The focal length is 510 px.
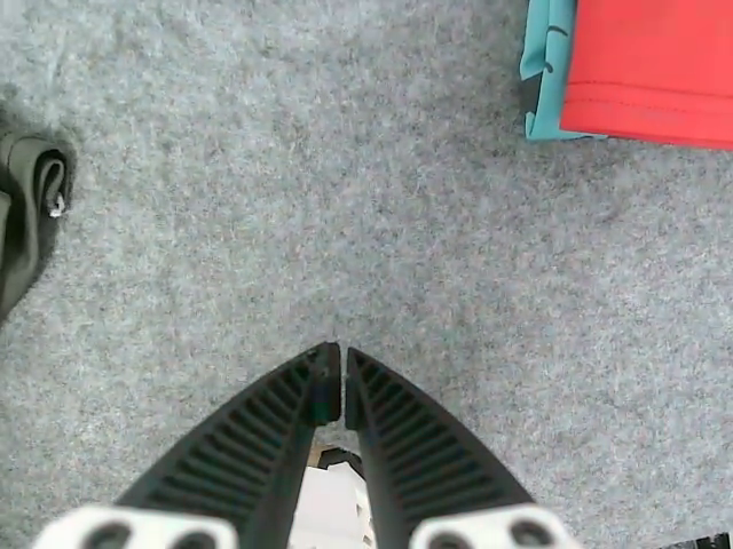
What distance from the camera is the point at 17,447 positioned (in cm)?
24.1

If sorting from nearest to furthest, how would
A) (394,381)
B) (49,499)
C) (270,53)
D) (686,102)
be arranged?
(394,381), (686,102), (270,53), (49,499)

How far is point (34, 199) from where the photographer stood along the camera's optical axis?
22.1 centimetres

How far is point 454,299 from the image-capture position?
23.9 centimetres

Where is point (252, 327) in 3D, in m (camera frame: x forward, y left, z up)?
(0.237, 0.057, -0.024)

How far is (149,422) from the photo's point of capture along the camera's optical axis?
24.2 centimetres

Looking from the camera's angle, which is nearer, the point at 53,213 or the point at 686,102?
the point at 686,102

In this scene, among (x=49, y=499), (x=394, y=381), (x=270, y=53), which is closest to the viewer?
(x=394, y=381)

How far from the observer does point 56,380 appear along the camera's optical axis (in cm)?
23.7

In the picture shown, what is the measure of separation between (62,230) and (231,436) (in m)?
0.177

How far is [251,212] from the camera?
22.9cm

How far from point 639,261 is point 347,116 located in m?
0.149

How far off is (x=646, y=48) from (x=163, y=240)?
205 mm

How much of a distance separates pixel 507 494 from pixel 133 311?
199 millimetres

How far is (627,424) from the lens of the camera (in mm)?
253

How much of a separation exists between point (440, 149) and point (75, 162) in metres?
0.158

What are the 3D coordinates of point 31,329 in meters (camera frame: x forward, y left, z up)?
(0.233, 0.155, -0.025)

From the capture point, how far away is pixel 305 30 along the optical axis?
21.8 centimetres

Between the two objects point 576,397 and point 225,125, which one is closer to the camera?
point 225,125

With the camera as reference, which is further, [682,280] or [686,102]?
[682,280]

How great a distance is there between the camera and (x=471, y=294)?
239mm

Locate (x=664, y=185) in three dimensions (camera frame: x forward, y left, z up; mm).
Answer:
(236, -131, 41)
